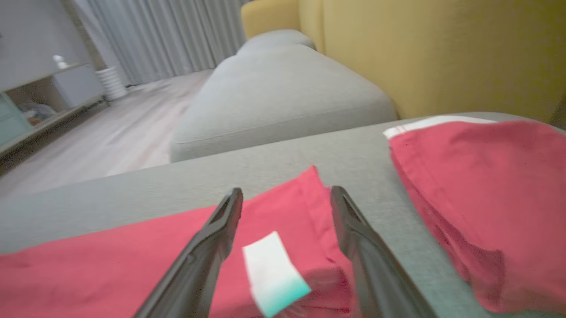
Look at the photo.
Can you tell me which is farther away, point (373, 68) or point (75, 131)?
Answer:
point (75, 131)
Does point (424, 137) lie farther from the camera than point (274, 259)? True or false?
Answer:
true
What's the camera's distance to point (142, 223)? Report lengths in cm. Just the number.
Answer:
20.0
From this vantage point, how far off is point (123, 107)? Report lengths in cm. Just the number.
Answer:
232.1
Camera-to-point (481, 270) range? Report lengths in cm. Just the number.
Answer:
11.6
